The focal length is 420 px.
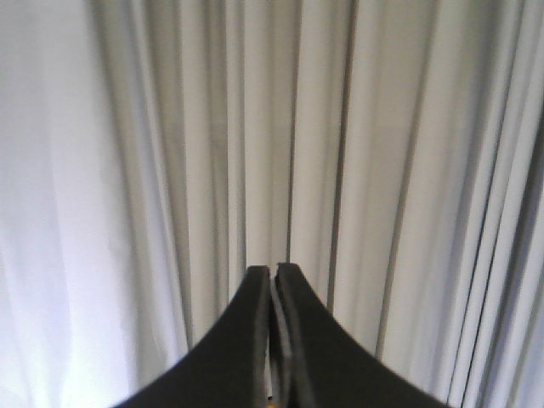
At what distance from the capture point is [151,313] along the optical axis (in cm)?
102.3

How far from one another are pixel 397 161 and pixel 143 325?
698 mm

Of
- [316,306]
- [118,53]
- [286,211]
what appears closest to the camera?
[316,306]

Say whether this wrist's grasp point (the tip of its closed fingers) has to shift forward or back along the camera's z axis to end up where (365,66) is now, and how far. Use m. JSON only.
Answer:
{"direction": "forward", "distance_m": 0.712}

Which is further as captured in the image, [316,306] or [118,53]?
[118,53]

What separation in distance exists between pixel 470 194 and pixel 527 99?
221 mm

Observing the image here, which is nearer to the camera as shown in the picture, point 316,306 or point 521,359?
point 316,306

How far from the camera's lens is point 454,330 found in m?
1.010

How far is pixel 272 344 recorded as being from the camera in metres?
0.097

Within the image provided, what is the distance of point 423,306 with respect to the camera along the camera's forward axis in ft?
3.392

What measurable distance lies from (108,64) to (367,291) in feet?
2.551

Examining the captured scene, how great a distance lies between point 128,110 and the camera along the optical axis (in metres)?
0.890

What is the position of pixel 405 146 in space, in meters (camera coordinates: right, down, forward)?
(0.291, -0.095, 0.931)

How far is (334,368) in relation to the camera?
0.222 ft

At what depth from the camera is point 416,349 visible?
3.570 feet

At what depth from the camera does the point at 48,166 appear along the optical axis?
2.888 ft

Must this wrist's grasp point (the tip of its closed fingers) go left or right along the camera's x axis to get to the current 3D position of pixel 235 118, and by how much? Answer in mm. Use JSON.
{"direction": "left", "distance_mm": 81}

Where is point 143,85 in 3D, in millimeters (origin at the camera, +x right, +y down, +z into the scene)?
(-269, -216, 872)

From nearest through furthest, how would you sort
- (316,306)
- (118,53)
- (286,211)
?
1. (316,306)
2. (118,53)
3. (286,211)

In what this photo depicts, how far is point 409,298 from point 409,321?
6.7cm

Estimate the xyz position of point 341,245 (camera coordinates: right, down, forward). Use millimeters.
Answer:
(156, 128, 975)

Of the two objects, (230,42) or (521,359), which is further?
(521,359)

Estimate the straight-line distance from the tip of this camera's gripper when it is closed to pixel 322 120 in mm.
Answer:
794

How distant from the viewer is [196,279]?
102.4 centimetres

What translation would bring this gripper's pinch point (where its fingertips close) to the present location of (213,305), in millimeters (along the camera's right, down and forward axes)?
(-153, 265, 956)

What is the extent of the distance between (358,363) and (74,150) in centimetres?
89.7

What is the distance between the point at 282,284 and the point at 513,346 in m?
1.110
